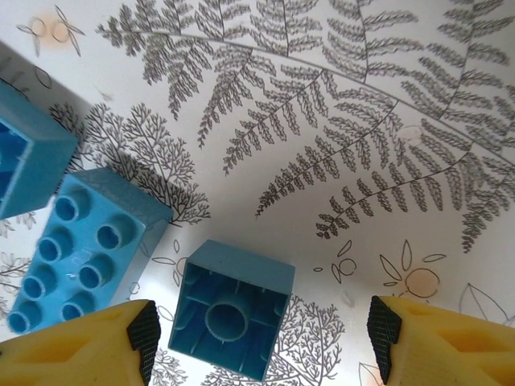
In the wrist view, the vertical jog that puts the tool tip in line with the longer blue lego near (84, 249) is 0.010 metres up.
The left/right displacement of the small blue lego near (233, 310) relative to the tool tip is 0.009 metres left.
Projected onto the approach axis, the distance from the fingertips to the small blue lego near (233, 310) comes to 0.005 metres.
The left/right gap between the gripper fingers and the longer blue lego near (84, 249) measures 0.060 metres left.
